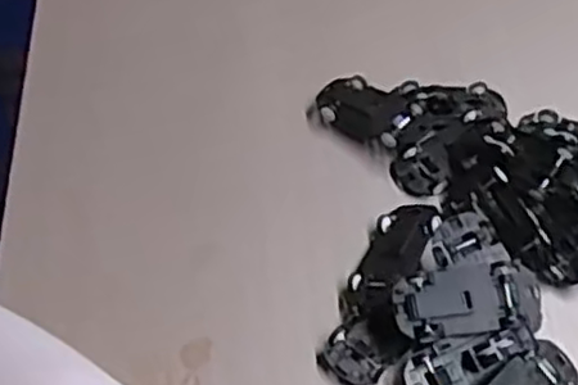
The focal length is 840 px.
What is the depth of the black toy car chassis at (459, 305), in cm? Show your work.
Opposite edges: (394, 305), (539, 296)
Physical span ~ 6.6 cm
Span in pixels = sqrt((539 - 394)**2 + (305 - 296)**2) = 145 px
Depth = focal length * physical span / span in pixels = 840 * 6.6 / 145 = 38.2 cm
